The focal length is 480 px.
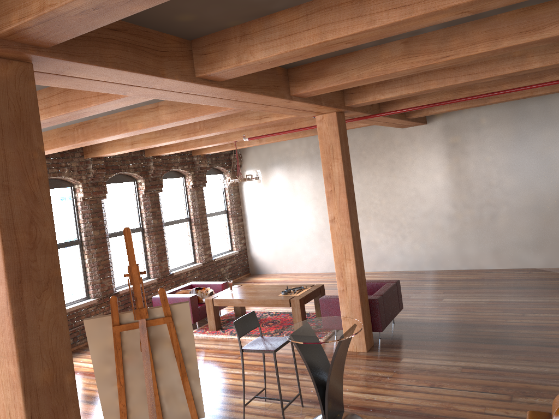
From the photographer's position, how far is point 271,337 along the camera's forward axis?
16.4ft

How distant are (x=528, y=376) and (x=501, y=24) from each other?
3.50 meters

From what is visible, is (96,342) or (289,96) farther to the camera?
(289,96)

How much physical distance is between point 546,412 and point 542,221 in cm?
690

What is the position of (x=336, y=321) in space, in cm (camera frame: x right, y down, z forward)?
(54, 127, 459)

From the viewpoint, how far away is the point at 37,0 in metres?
2.01

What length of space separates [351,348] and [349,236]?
1456 millimetres

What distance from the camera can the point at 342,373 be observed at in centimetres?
452

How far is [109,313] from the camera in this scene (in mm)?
8590

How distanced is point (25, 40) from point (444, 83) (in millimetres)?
4412

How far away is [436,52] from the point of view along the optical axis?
13.3 ft

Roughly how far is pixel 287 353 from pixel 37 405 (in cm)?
449

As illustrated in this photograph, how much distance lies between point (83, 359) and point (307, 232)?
230 inches

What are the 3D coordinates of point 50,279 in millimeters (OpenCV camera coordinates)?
(-1167, 472, 2465)

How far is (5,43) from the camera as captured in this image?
7.41 feet

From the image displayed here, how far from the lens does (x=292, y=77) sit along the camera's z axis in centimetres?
472

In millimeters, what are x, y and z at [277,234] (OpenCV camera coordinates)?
(-61, 1178, 12075)

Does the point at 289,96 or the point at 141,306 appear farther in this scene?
the point at 289,96

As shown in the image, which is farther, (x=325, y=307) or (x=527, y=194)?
(x=527, y=194)

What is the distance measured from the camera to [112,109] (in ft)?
14.0

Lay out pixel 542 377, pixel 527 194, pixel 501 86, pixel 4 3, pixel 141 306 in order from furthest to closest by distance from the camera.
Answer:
1. pixel 527 194
2. pixel 501 86
3. pixel 542 377
4. pixel 141 306
5. pixel 4 3

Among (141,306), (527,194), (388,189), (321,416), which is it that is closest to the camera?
(141,306)

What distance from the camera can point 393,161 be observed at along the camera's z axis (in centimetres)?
1052
